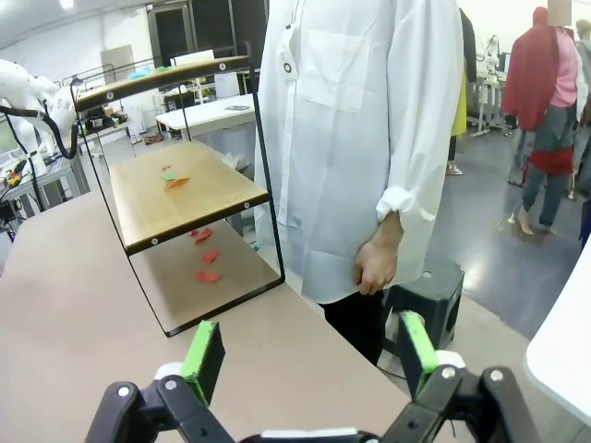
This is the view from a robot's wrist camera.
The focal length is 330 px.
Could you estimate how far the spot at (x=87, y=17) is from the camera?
161.5 in.
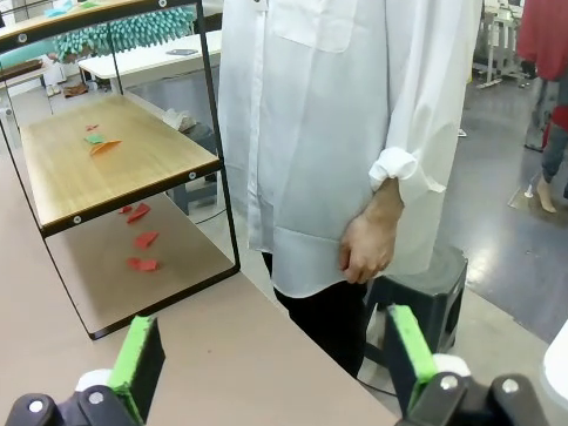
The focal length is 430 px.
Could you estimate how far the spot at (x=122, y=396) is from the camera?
4.0 in.
